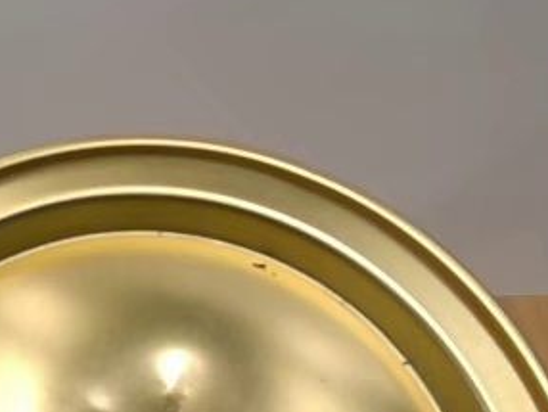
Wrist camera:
Weighing the point at (60, 217) against the point at (248, 81) for camera distance, the nearer is the point at (60, 217).
From the lens, the point at (529, 27) is about 38.8 cm away.
As the crow flies, the point at (135, 324) to the point at (529, 27) is 30.0 cm.
The distance between the camera and the point at (420, 395) comes out to 15.0 cm.
